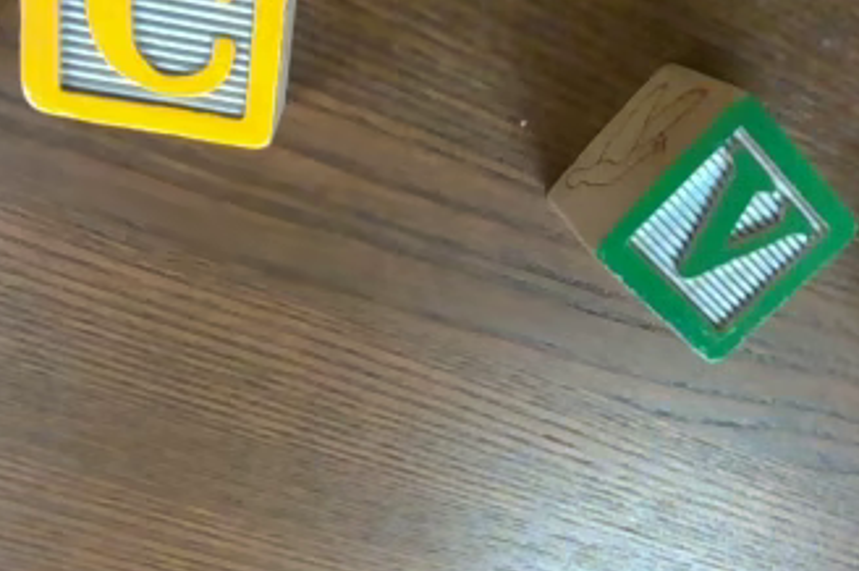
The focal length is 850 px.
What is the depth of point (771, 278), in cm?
12.8
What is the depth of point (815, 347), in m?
0.17
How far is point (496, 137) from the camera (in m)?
0.14
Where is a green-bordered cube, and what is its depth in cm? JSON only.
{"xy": [711, 218], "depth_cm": 12.2}
